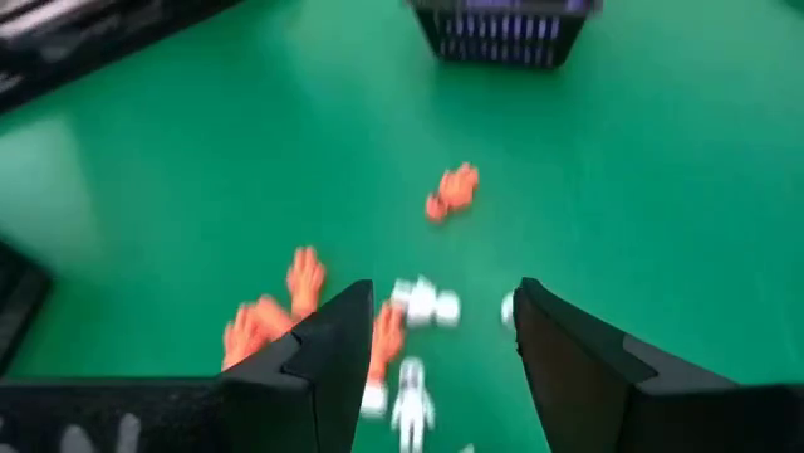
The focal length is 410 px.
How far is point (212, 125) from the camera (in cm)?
30.1
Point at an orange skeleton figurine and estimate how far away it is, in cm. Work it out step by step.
Location: (459, 181)
Endpoints: (433, 222), (472, 166)
Size in the image = sqrt((472 - 433)^2 + (222 - 166)^2) = 68 px
Actual size ≈ 4.1 cm
Depth = focal length * actual size / size in the image = 410 * 4.1 / 68 = 24.7 cm
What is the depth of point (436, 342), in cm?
20.1
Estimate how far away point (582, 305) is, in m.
0.196
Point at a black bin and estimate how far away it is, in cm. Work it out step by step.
Location: (506, 32)
Endpoints: (425, 34), (577, 34)
Size in the image = 577 - 425 = 152 px
Actual size ≈ 9.2 cm
Depth = focal length * actual size / size in the image = 410 * 9.2 / 152 = 24.8 cm
